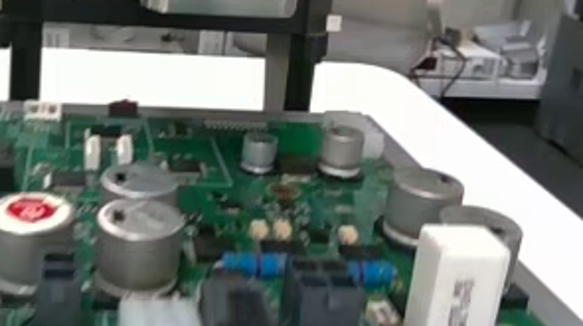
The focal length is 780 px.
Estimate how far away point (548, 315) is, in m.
0.17
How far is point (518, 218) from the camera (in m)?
0.57
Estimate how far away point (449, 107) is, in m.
3.01
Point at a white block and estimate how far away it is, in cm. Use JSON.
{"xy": [455, 297], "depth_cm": 14.9}
